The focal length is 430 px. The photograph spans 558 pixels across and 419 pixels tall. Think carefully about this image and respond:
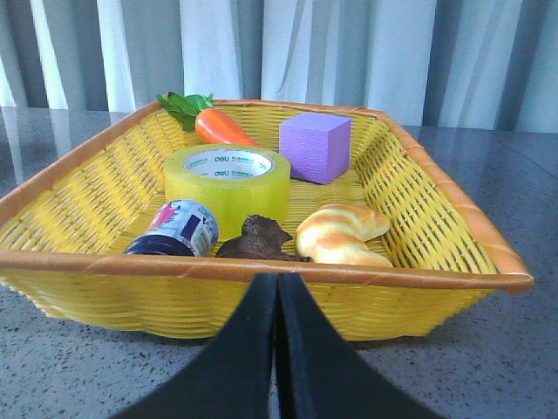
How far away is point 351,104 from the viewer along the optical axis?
2.444ft

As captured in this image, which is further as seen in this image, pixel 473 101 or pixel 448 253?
pixel 473 101

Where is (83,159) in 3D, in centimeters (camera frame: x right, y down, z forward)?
(-14.8, -3.1, 33.2)

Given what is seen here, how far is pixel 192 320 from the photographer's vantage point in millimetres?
238

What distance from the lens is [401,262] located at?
32.3 centimetres

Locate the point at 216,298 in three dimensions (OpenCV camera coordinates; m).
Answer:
(-0.031, 0.051, 0.221)

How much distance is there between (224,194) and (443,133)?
19.27 inches

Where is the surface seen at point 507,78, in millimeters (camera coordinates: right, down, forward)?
(387, -202, 724)

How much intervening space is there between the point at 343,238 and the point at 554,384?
14.5 centimetres

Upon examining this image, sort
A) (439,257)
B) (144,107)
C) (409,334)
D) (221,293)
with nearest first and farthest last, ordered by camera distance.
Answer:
(221,293), (409,334), (439,257), (144,107)

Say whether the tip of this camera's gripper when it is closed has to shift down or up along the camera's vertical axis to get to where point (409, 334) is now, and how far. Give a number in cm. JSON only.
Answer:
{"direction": "down", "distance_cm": 4.8}

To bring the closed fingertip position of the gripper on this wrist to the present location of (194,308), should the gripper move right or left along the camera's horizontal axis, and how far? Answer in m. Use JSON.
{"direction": "left", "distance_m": 0.046}

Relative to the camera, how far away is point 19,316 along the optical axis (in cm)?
27.8

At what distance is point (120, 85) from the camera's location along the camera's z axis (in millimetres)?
738

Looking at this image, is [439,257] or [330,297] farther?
[439,257]

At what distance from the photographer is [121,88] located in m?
0.739

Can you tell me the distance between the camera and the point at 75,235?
29.9 centimetres

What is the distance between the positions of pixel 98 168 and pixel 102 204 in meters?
0.032

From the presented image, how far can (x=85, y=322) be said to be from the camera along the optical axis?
0.814 feet

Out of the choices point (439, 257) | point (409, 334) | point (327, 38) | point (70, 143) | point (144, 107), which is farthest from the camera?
point (327, 38)

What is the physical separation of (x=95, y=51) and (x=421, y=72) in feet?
1.780

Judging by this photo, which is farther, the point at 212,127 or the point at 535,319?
the point at 212,127

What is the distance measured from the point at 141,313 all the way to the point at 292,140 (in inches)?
10.75

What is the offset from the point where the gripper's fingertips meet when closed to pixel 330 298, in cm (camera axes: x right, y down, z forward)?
(2.4, 1.8, 10.3)

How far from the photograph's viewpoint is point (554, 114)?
72.4 cm

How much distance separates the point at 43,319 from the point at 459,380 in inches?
10.04

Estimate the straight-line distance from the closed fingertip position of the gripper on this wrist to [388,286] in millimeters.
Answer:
105
